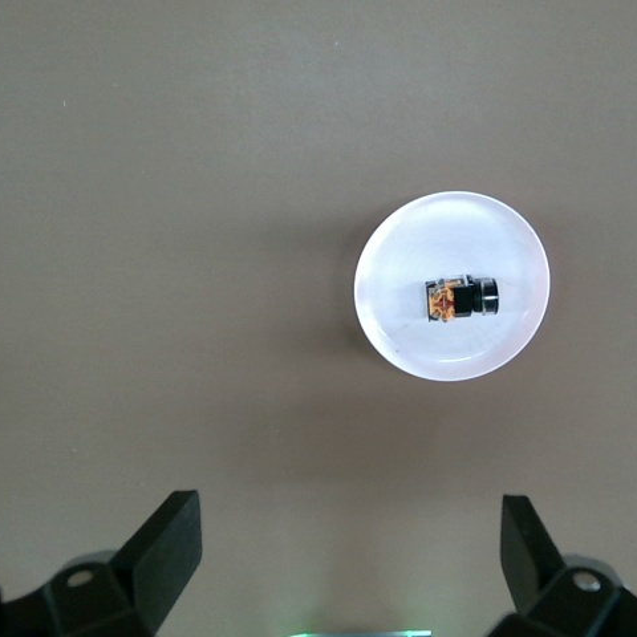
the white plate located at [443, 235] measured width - 18 cm.
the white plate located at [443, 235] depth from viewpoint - 48 cm.
